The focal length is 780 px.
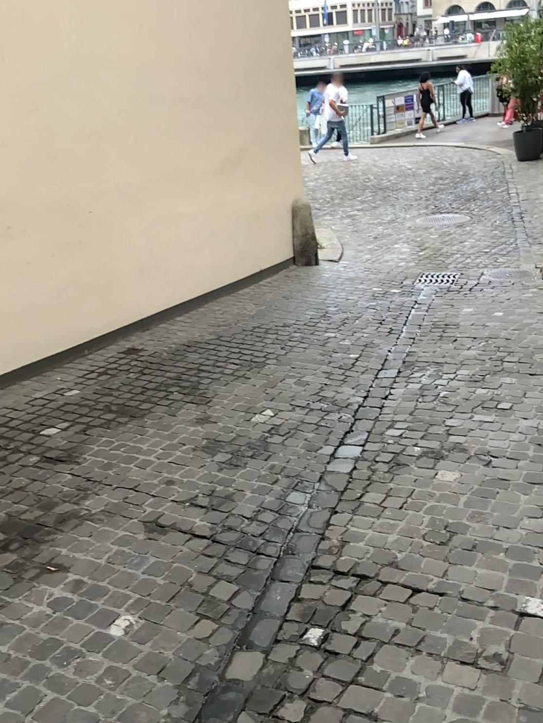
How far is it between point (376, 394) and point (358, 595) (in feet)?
6.52

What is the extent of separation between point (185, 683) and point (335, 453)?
1.70m

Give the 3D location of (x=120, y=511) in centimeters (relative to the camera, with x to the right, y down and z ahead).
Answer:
(-66, 66, 345)

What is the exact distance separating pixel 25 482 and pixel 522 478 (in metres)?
2.31

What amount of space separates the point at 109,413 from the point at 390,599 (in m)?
2.38

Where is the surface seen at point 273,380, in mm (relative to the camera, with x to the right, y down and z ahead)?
(15, 119, 4965)

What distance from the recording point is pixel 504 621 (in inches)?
99.1

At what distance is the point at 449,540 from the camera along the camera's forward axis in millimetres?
3013

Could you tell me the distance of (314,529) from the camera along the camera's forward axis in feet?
10.5

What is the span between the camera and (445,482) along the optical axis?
3.49m

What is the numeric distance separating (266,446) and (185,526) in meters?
0.87

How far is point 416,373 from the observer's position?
4.89 meters

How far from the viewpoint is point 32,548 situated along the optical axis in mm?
3181

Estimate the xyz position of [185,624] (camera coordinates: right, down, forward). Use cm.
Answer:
(-29, 89, 266)

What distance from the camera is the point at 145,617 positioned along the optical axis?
271cm

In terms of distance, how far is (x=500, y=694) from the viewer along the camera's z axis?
2.22m

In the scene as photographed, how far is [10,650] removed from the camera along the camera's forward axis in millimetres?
2583
